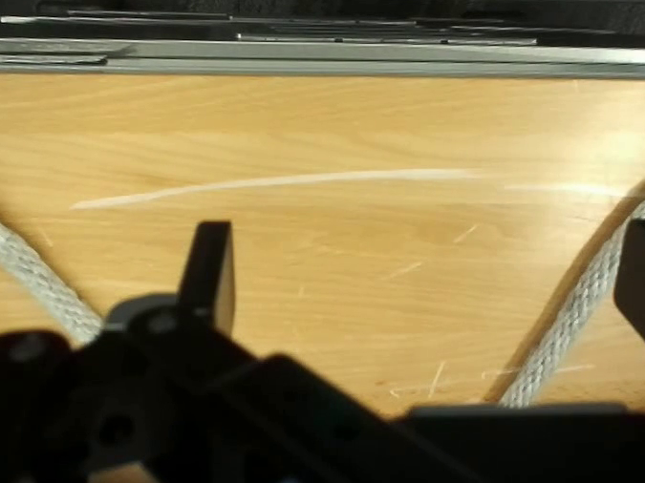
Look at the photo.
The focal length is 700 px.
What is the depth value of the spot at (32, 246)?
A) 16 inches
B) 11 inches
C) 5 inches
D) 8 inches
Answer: A) 16 inches
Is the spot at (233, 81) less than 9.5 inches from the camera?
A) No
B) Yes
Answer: A) No
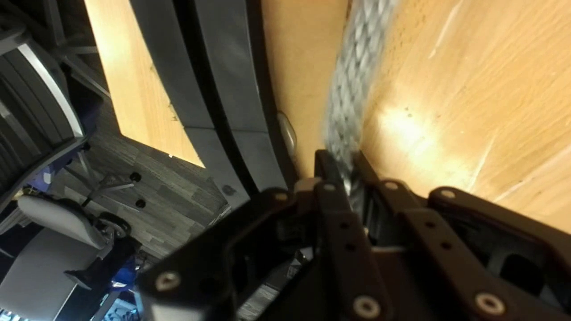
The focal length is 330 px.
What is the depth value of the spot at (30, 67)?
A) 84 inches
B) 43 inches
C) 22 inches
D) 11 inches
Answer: B) 43 inches
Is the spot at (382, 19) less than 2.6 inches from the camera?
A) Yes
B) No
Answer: B) No
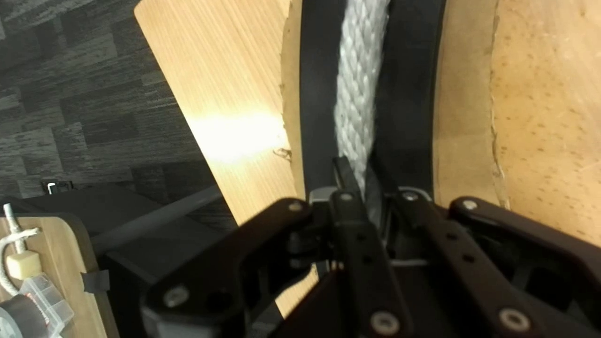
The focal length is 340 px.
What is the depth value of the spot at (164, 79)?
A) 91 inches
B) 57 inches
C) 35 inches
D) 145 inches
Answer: B) 57 inches
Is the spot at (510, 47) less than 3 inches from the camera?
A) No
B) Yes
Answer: A) No
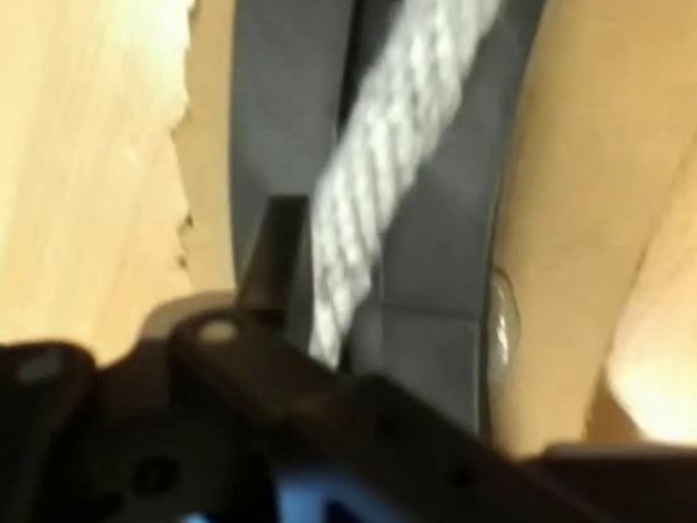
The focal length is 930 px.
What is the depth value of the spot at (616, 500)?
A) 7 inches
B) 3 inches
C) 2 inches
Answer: B) 3 inches
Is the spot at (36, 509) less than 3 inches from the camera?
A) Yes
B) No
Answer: B) No
